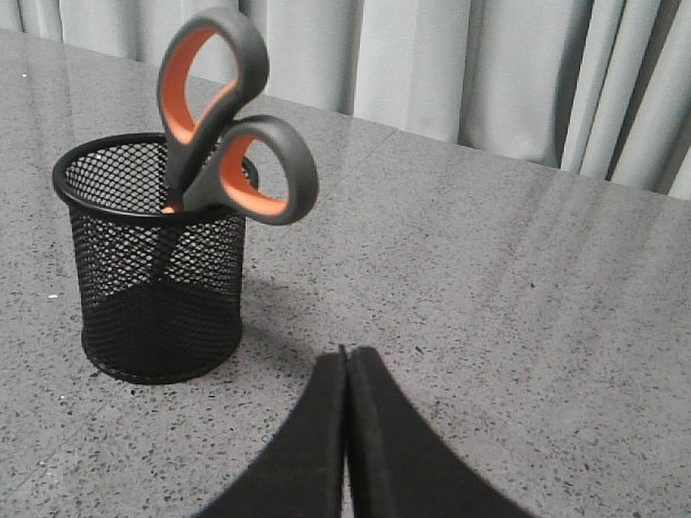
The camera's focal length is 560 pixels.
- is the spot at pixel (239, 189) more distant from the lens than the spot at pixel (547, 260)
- No
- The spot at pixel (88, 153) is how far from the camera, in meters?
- The spot at pixel (88, 153) sits about 0.257 meters away.
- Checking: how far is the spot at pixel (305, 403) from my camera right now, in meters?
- I'd say 0.091 meters.
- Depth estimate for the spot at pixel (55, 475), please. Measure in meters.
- 0.228 meters or so.
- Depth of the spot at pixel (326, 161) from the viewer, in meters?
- 0.537 meters or so.
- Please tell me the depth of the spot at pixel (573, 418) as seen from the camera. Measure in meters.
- Looks like 0.292 meters.
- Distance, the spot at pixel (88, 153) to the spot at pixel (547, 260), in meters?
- It comes to 0.324 meters.
